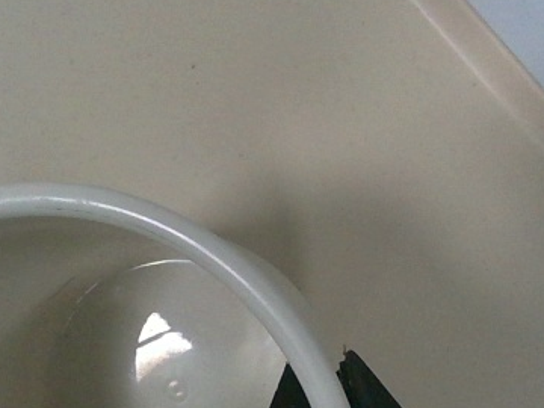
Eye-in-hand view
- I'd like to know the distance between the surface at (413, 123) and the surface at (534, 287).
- approx. 2.8 in
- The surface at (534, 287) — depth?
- approx. 8.3 in
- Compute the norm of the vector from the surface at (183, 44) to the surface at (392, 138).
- approx. 3.2 in
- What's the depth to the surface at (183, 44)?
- approx. 8.5 in
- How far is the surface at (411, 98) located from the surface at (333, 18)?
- approx. 1.6 in
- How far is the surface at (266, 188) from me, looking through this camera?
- approx. 8.2 in
